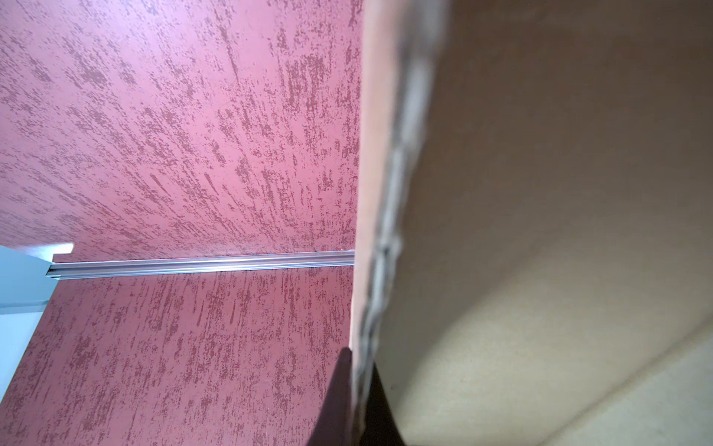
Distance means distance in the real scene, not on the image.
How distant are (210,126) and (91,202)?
332 mm

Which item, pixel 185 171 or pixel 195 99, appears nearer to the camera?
pixel 195 99

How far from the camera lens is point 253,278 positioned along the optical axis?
76.5 cm

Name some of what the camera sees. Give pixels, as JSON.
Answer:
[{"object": "paper box", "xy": [540, 193]}]

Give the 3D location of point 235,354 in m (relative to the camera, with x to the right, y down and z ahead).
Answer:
(-0.311, 0.343, 0.667)

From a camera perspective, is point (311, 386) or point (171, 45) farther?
point (311, 386)

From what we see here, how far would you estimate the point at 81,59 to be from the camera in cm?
27.2

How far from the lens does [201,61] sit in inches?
11.22

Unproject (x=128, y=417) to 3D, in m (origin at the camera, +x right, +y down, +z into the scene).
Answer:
(-0.526, 0.443, 0.588)

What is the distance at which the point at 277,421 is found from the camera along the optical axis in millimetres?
606

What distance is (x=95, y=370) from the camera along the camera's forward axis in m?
0.63

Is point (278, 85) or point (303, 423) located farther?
point (303, 423)

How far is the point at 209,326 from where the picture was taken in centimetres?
69.4

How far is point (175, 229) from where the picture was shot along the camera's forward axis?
59.5 centimetres

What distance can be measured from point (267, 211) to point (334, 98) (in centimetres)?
31.1

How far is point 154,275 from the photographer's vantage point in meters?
0.75

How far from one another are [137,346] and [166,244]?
0.26 m

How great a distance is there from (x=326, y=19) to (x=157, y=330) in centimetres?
81.2
